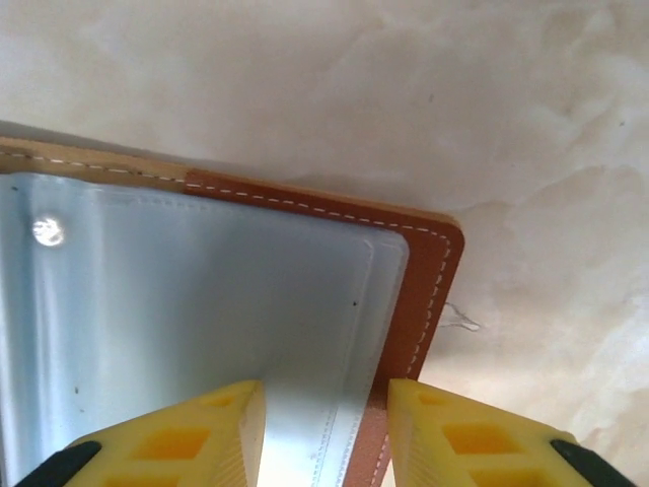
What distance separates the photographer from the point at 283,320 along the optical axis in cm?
8.6

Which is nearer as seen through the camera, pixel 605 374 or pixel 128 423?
pixel 128 423

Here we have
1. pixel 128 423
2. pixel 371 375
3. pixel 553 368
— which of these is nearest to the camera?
pixel 128 423

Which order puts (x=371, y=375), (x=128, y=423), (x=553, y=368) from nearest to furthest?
(x=128, y=423)
(x=371, y=375)
(x=553, y=368)

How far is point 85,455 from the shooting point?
0.198ft

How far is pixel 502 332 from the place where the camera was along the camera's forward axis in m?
0.10

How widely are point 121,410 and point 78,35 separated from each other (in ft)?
0.25

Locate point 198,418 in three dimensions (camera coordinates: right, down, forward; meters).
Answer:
(-0.023, 0.031, 0.072)

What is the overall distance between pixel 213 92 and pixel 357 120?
0.03 m

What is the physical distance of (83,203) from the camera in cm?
7.3

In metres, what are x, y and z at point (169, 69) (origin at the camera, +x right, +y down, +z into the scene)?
(-0.028, -0.032, 0.071)

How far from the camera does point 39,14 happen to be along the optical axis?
0.213 ft

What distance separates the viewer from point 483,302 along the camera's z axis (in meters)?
0.10

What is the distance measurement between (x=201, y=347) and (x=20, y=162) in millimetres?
48

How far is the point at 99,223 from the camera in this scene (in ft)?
0.24

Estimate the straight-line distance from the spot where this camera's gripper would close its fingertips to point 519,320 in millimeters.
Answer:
55

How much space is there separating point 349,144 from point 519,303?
6.2 cm

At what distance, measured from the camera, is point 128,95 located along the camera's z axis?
7.1cm

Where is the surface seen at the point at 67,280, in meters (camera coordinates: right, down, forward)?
(-0.050, 0.006, 0.077)

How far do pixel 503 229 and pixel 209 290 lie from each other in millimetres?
68

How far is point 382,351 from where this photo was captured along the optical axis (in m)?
0.09

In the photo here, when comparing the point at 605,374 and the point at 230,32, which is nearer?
the point at 230,32

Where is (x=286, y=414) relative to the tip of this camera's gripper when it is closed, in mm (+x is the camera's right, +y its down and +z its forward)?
(-10, 4, 2)

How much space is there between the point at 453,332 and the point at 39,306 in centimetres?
9.3

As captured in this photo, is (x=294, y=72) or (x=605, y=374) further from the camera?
(x=605, y=374)

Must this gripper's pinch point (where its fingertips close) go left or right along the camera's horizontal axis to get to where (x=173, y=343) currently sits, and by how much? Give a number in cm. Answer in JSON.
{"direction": "left", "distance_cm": 3.3}

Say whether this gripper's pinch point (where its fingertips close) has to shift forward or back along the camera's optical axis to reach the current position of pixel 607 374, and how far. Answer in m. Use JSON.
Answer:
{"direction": "forward", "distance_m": 0.025}
